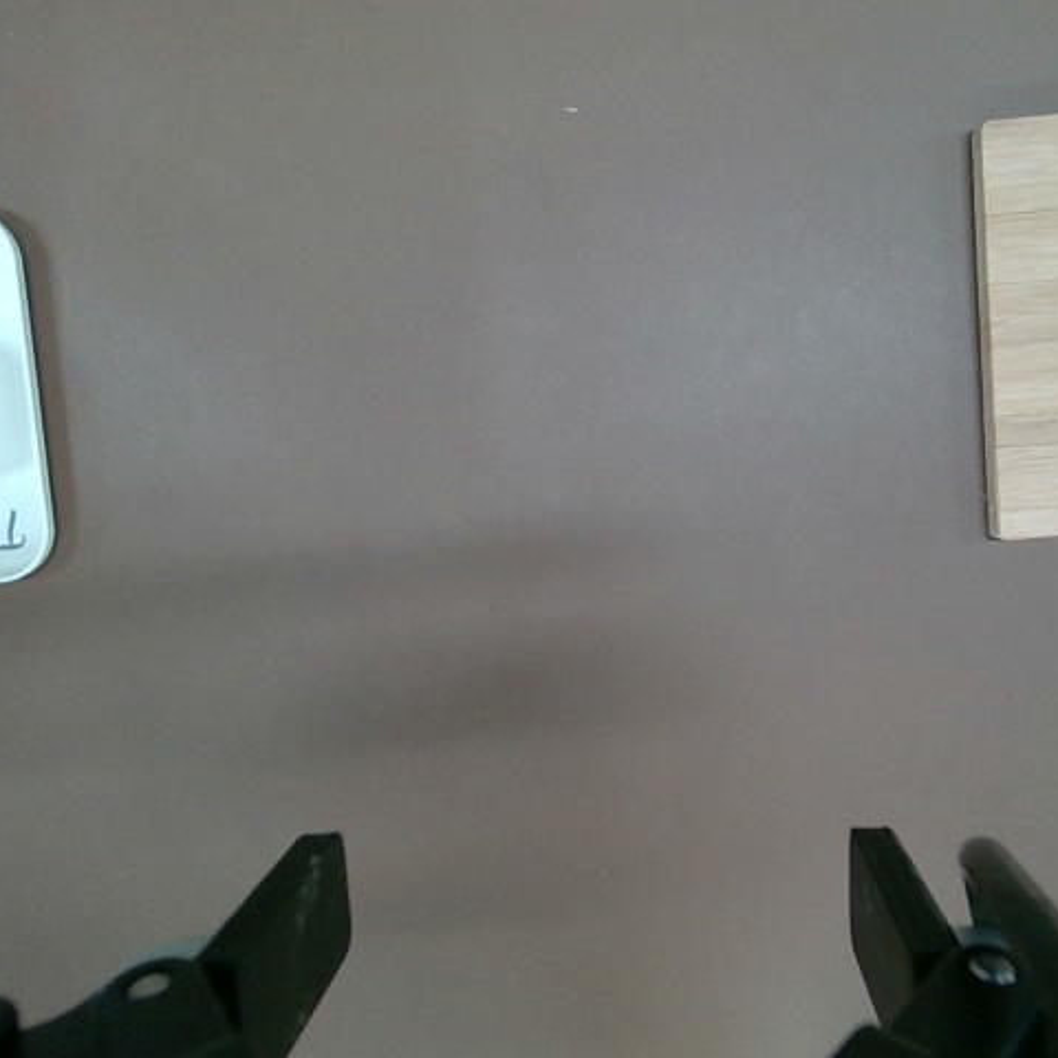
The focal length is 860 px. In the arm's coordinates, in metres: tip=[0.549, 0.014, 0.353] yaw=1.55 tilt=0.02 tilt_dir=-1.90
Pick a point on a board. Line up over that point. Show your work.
Board: at (1043, 331)
Going straight down, the gripper lands at: (640, 566)
Offset right in the image ≈ 0.233 m
Offset up in the image ≈ 0.135 m
Image right, in the arm's axes = (cos(yaw), sin(yaw)) = (cos(1.55), sin(1.55)) = (0.021, 1.000)
Image up, in the arm's axes = (-sin(yaw), cos(yaw)) = (-1.000, 0.021)
Move = offset right × image right + offset up × image up = 0.233 × (0.021, 1.000) + 0.135 × (-1.000, 0.021) = (-0.130, 0.236) m
Target = tip + move = (0.549, 0.014) + (-0.130, 0.236) = (0.419, 0.250) m
Length of the move = √((-0.130)² + 0.236²) = 0.269 m
Lined up before the move (within 0.02 m)? 0.269 ≥ 0.02, so no
